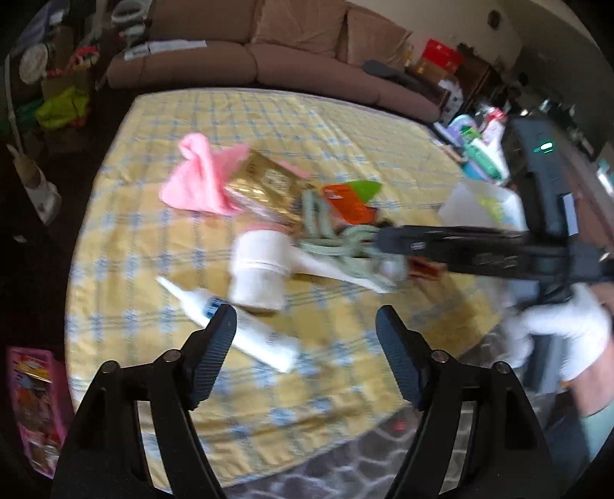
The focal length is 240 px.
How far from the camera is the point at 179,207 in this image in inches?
7.09

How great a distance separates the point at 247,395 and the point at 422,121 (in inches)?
62.13

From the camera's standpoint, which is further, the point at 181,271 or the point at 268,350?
the point at 181,271

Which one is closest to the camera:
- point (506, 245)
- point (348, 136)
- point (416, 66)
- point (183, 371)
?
point (183, 371)

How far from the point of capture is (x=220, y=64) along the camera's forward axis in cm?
63.1

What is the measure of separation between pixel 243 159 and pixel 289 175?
0.140 feet

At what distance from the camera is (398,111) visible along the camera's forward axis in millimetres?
1083

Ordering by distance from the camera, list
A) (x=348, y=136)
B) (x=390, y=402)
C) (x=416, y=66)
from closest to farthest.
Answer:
(x=390, y=402) → (x=348, y=136) → (x=416, y=66)

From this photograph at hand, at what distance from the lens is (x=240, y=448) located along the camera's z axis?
0.101 metres

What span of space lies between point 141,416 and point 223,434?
53mm

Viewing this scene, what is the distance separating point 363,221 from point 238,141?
184 mm

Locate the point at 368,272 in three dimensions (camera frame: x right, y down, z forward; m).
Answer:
(0.045, 0.017, 0.170)

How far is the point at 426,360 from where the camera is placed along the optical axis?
0.216 feet

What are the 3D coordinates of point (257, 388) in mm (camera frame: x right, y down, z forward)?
(-31, 87, 128)

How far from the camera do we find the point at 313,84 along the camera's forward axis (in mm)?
826

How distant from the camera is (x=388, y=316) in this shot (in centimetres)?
9.2

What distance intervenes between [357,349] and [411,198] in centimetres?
23.5

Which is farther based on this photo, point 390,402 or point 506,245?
point 390,402

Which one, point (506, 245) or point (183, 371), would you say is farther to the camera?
point (506, 245)

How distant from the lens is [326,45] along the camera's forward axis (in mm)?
1008

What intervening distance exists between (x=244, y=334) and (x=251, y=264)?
4.3 cm

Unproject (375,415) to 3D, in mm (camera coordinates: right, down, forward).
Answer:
(49, 118, 135)

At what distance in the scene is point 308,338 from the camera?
158 mm
